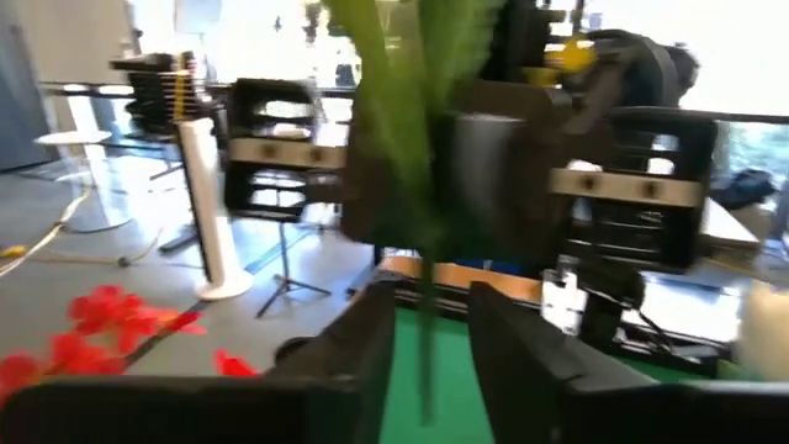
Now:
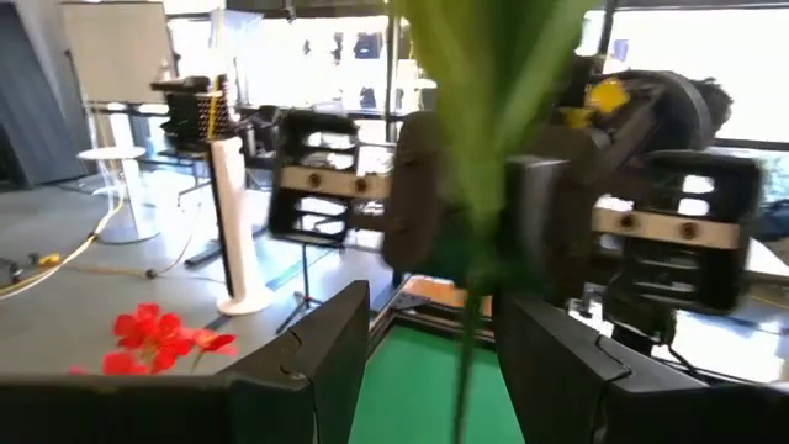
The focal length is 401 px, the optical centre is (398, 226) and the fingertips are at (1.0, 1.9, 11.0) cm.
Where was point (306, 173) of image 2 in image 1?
[258, 144]
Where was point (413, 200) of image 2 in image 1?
[367, 168]
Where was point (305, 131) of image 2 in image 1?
[256, 100]
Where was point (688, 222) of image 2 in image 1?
[650, 181]
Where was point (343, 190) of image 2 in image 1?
[297, 160]
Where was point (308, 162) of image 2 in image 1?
[261, 133]
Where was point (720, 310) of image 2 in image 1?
[679, 268]
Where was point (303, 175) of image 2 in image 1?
[255, 146]
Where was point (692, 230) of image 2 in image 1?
[654, 188]
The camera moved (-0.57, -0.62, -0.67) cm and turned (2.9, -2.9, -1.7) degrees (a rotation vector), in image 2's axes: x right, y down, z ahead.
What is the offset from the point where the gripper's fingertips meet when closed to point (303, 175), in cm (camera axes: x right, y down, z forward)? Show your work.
Match in image 1: (255, 146)
Lens distortion: small, but the point shifts too little to triangulate reliably
Depth by eye ≈ 16.2 cm
Right of the camera = (x - centre x) · depth / focal length = (303 - 398) · 16.2 / 401 = -3.8 cm
Down from the camera = (y - centre y) · depth / focal length = (175 - 226) · 16.2 / 401 = -2.1 cm
Offset = (right, down, depth) - fingertips = (-3.8, -2.1, 16.2) - (1.0, 1.9, 11.0) = (-4.8, -4.0, 5.2) cm
Would the fingertips close on that exact spot? no
